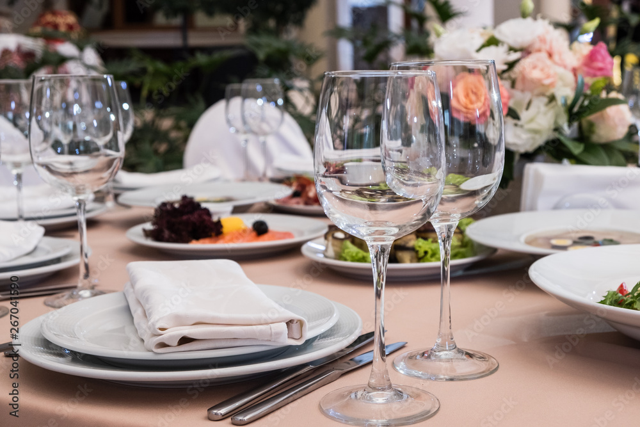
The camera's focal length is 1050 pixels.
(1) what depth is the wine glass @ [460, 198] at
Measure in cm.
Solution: 79.8 cm
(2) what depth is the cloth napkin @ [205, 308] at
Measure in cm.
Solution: 79.4 cm
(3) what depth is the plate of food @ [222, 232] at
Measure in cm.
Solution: 121.2 cm
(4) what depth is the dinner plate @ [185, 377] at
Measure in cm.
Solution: 71.5 cm
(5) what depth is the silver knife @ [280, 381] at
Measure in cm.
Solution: 74.4 cm
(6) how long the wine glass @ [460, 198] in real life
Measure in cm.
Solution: 24.1 cm
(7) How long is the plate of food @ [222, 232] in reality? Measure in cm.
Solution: 22.1 cm
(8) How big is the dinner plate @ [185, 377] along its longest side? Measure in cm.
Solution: 24.2 cm
